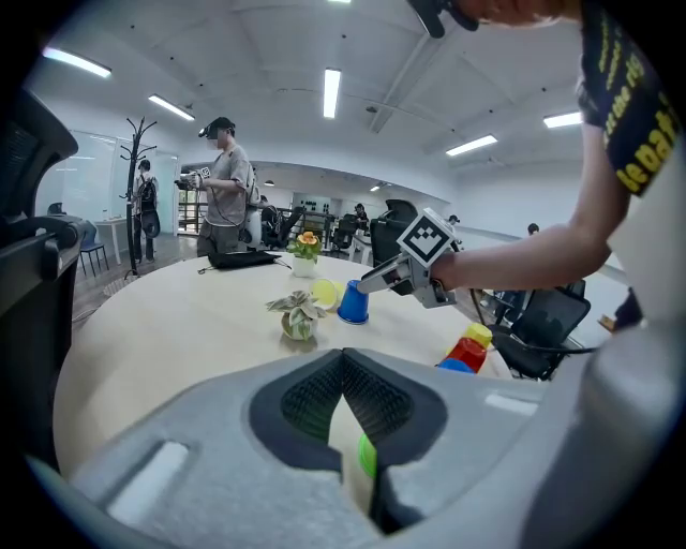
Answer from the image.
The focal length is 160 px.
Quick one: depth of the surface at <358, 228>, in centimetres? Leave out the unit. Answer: 372.2
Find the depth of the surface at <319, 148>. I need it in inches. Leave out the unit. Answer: 133.2
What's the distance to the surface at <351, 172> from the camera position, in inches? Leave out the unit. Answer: 144.7
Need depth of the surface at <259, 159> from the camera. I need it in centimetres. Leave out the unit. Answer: 332.1
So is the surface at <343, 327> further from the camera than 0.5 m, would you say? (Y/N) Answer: N
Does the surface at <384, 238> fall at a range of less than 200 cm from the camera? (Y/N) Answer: Y
